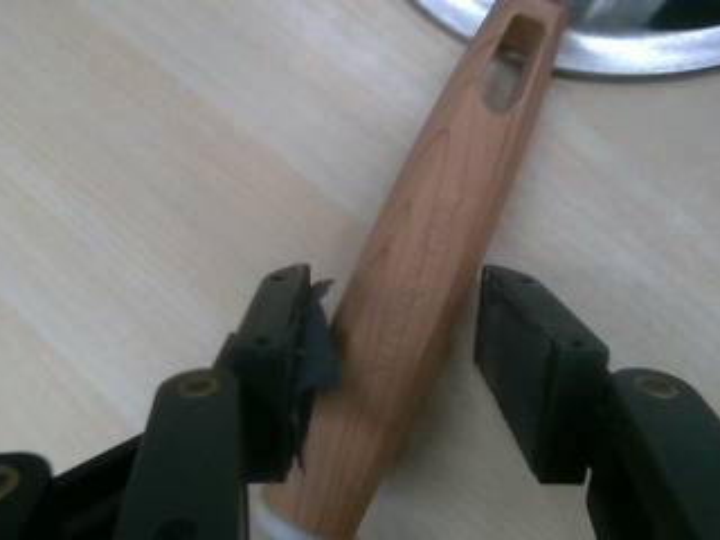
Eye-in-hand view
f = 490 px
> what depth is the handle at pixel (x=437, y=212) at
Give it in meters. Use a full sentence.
The camera's distance to the handle at pixel (x=437, y=212) comes out to 0.092 m.
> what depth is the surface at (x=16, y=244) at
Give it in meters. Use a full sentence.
The camera's distance to the surface at (x=16, y=244) comes out to 0.136 m.
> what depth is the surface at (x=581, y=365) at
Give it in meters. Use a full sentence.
The camera's distance to the surface at (x=581, y=365) comes out to 0.070 m.
